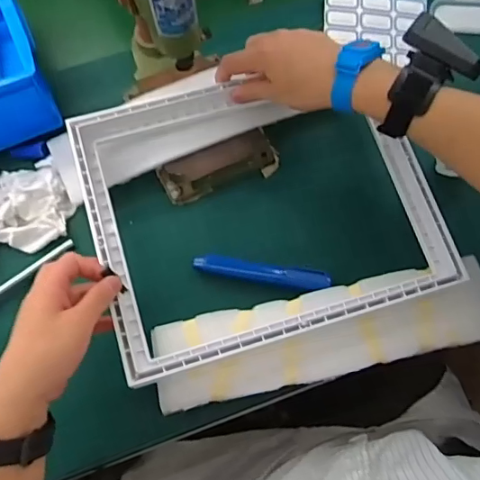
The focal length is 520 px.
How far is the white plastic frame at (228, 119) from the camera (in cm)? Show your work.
Edges: (93, 243), (454, 243)
Real span ≈ 35.3 cm
Span in the image = 454 - 93 = 361 px
Depth = focal length · real span / span in the image = 520 · 35.3 / 361 = 50.8 cm
